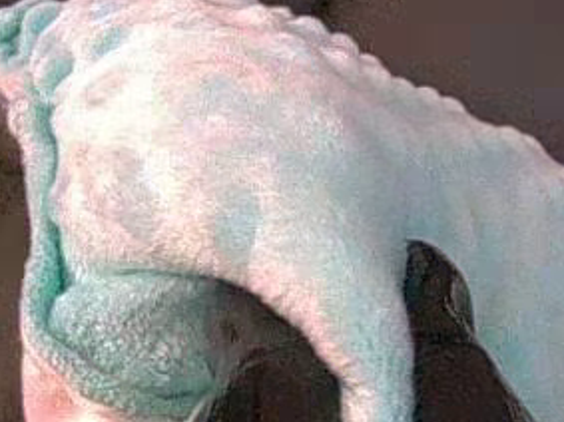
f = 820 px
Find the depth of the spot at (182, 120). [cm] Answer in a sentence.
It's 10.4 cm away.
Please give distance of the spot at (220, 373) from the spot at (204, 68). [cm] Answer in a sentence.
It comes to 4.9 cm.
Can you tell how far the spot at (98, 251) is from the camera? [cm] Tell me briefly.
Around 10.4 cm.
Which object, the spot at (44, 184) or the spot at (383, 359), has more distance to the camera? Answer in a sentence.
The farther one is the spot at (44, 184).
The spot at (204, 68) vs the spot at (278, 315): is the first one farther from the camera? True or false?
true
